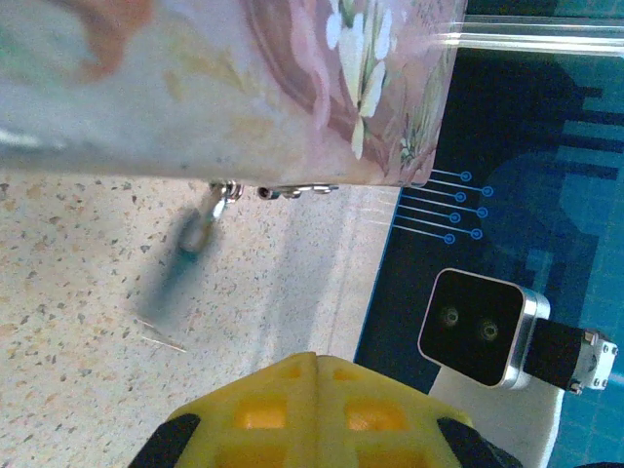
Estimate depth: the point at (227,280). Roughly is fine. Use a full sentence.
The point at (227,280) is at a depth of 0.21 m.
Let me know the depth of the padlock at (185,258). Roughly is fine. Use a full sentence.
The padlock at (185,258) appears at a camera distance of 0.17 m.
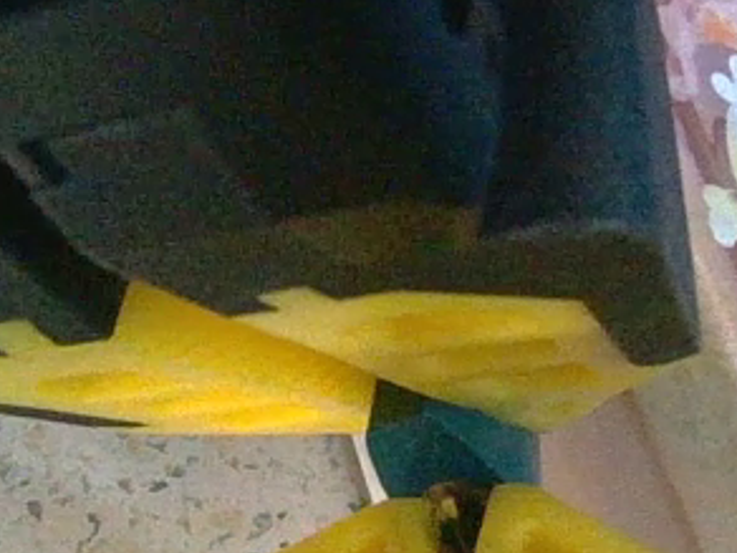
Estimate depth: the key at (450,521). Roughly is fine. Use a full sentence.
The key at (450,521) is at a depth of 0.09 m.
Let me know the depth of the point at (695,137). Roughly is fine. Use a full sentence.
The point at (695,137) appears at a camera distance of 0.12 m.
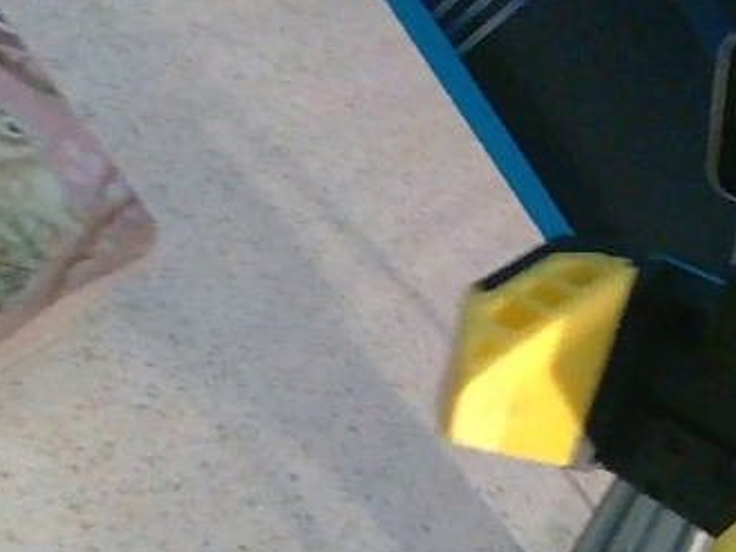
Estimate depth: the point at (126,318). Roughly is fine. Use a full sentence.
The point at (126,318) is at a depth of 0.41 m.
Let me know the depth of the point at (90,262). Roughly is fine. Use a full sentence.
The point at (90,262) appears at a camera distance of 0.31 m.
